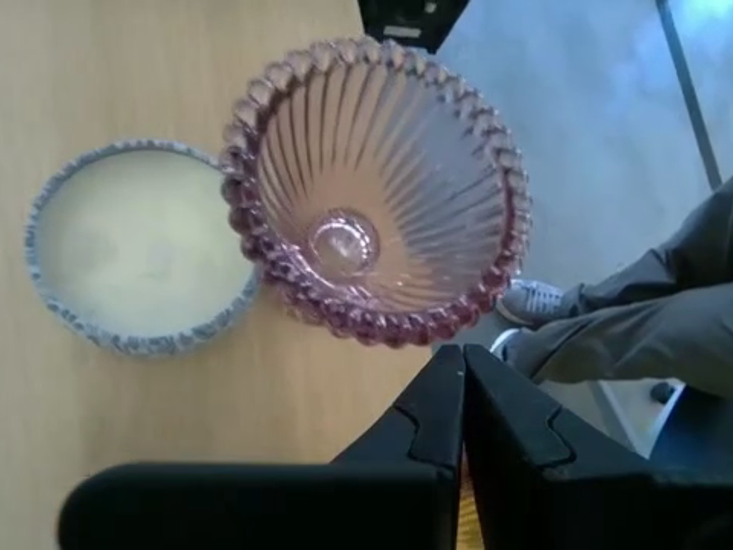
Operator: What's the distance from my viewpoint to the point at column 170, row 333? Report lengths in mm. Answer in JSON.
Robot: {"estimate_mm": 149}
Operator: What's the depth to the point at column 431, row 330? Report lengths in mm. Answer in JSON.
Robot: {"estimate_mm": 108}
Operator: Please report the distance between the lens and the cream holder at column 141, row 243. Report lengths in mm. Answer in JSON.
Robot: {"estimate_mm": 156}
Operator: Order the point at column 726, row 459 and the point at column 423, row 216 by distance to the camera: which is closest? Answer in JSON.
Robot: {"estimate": "point at column 423, row 216"}
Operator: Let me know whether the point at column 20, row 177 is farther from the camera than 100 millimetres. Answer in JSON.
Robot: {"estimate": true}
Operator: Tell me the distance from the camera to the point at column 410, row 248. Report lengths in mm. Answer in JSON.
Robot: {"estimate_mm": 139}
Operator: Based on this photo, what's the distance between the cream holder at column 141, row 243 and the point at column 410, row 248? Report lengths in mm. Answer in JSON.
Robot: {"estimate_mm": 82}
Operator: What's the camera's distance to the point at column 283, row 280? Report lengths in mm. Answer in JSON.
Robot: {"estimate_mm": 106}
